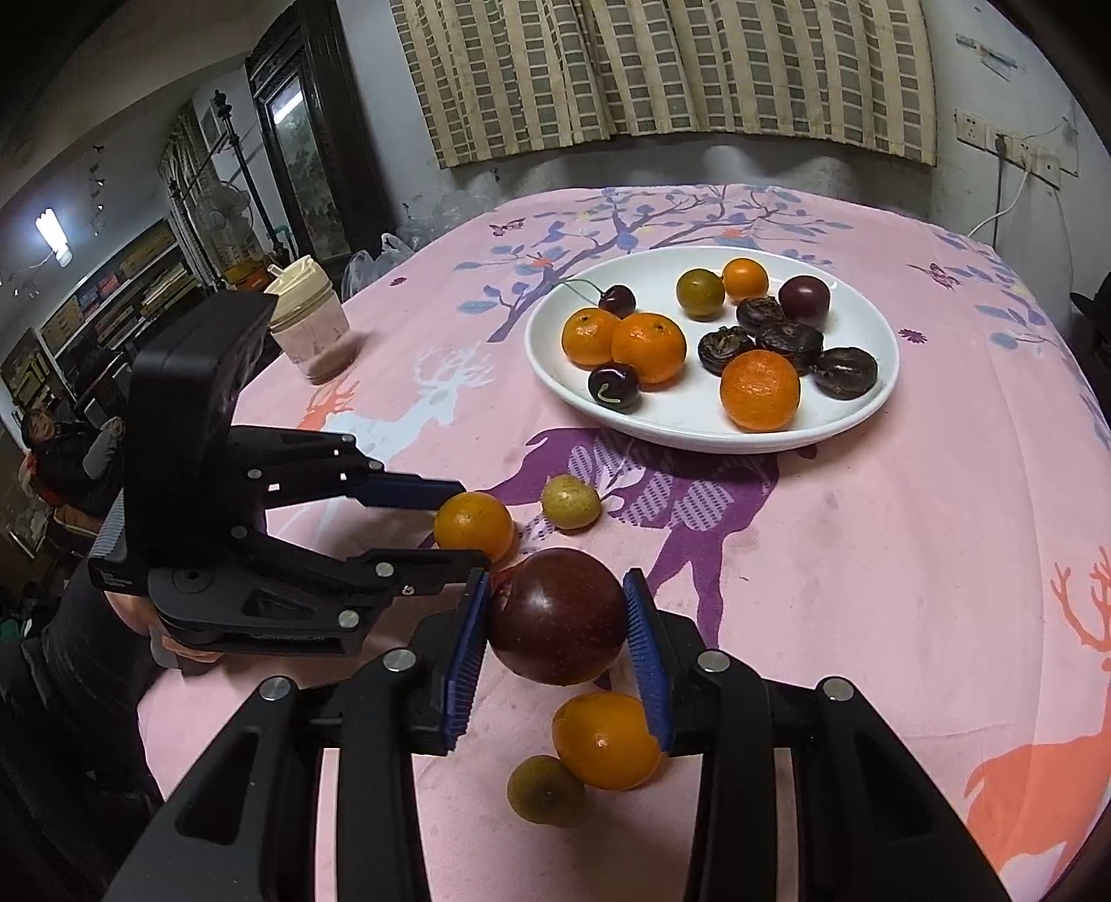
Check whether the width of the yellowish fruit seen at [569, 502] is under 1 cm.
No
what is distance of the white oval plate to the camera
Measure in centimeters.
Looks like 23.2 cm.
